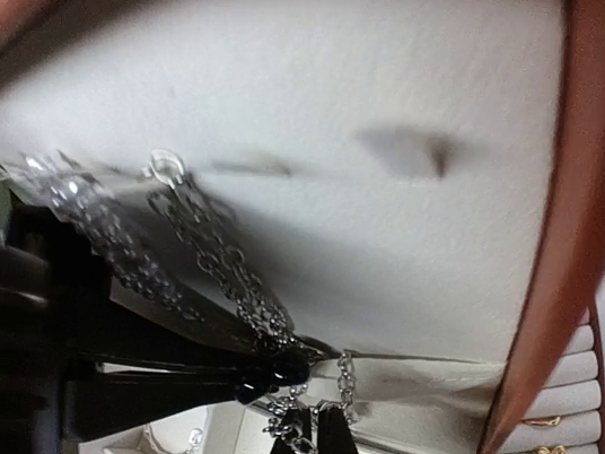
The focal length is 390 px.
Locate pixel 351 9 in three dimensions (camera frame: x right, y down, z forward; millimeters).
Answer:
(6, -26, 41)

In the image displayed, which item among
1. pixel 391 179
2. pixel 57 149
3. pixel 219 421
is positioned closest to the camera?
pixel 391 179

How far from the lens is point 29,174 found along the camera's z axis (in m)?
0.114

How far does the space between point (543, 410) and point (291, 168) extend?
0.561 ft

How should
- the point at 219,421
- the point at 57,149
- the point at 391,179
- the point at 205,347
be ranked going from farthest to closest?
the point at 219,421 > the point at 205,347 > the point at 57,149 > the point at 391,179

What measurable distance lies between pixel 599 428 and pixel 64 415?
0.717 feet

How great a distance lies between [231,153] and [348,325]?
6.3 cm

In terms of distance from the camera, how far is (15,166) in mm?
114

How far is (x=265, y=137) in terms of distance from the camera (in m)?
0.066

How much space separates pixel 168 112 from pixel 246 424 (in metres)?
0.211

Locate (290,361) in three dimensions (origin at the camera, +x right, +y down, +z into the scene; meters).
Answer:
(-0.004, 0.047, 0.130)

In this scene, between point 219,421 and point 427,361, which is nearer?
point 427,361

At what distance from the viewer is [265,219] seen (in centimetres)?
8.6

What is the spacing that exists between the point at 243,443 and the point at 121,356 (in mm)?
148

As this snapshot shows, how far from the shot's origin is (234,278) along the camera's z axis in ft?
0.382

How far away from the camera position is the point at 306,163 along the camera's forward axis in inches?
2.65

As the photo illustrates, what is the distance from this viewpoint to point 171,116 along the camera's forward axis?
7.1cm

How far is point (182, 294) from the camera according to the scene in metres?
0.142

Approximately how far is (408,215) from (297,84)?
1.14 inches

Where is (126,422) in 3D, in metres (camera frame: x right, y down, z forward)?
(-0.054, 0.060, 0.100)

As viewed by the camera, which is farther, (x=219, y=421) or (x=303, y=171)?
(x=219, y=421)

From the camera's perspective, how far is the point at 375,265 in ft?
0.270
